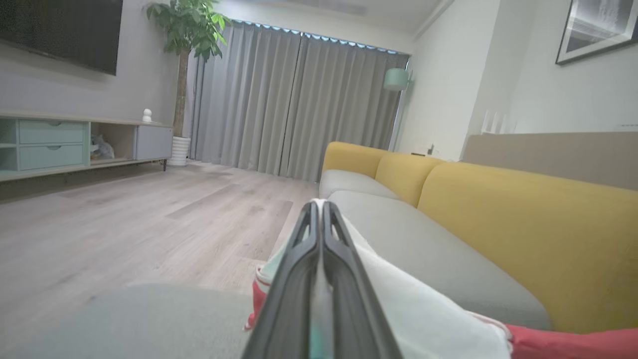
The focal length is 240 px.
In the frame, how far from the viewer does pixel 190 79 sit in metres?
3.36

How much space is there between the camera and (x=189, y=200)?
1.87 metres

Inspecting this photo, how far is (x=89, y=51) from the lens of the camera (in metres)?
1.76

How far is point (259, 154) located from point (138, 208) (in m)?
2.22

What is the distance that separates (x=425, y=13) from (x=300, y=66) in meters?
1.69

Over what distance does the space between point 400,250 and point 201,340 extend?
0.58m

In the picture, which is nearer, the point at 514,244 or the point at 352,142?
the point at 514,244

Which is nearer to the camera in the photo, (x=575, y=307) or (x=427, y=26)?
(x=575, y=307)

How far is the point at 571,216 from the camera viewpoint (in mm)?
651

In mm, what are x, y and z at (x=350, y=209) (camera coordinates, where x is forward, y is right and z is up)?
(1129, 147, -88)

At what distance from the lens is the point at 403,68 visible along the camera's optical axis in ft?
11.35

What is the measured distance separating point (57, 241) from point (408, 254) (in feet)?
4.83

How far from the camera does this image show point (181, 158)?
9.684ft

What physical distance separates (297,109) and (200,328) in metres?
3.50

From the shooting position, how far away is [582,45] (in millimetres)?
1199

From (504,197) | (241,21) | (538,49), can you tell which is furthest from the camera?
(241,21)

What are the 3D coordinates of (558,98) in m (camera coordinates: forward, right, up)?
(1.346, 1.391, 0.531)

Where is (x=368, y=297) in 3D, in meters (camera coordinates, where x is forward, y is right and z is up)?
(0.063, 0.013, -0.028)

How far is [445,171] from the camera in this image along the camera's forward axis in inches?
55.68

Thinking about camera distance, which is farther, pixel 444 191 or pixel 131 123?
pixel 131 123

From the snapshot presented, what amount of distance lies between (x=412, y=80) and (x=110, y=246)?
3420mm

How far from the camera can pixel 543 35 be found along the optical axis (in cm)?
150.9

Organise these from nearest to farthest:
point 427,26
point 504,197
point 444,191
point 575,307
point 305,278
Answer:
point 305,278 < point 575,307 < point 504,197 < point 444,191 < point 427,26
